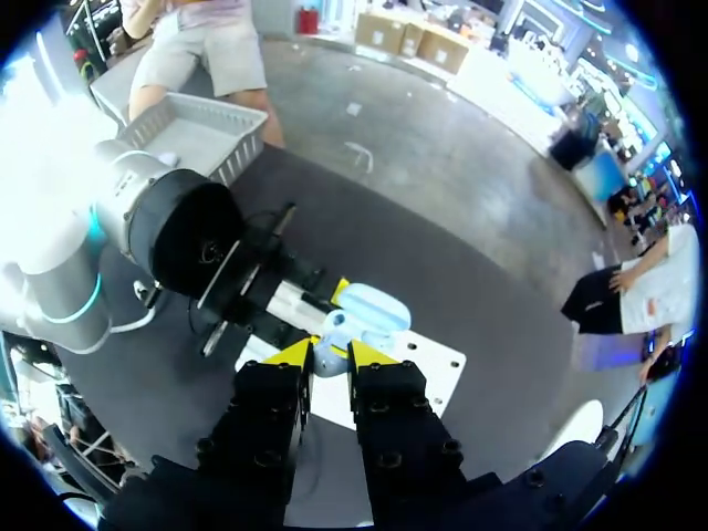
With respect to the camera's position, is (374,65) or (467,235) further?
(374,65)

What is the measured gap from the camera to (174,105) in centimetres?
35.3

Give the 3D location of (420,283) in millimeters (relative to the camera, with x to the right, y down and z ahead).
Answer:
(119, 38, 330)

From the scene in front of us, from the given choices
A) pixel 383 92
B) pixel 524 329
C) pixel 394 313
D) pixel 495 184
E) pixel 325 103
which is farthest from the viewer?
pixel 383 92

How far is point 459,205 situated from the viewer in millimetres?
1289

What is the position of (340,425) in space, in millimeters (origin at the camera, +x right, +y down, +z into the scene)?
(0, 225, 257)

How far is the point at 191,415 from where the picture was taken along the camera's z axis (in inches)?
9.08

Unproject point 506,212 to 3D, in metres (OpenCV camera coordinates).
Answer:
(1.154, -0.314, 1.312)

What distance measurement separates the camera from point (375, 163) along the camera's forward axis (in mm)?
1327

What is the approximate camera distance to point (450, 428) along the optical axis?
0.855 ft

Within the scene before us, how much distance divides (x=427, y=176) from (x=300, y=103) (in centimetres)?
107.9

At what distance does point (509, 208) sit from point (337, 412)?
1707 mm

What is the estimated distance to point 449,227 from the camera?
122.8 cm

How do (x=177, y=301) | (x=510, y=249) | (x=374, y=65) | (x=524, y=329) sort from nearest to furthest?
(x=177, y=301) → (x=524, y=329) → (x=510, y=249) → (x=374, y=65)

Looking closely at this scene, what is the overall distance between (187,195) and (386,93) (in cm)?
211.1

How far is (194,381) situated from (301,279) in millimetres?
252

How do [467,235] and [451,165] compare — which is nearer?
[467,235]

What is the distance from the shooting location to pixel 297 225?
0.338 m

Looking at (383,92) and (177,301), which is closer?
(177,301)

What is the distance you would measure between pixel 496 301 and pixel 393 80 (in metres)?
2.267

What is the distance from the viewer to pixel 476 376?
0.952ft

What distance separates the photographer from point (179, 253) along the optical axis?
0.106m

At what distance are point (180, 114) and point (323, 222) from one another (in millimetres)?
454
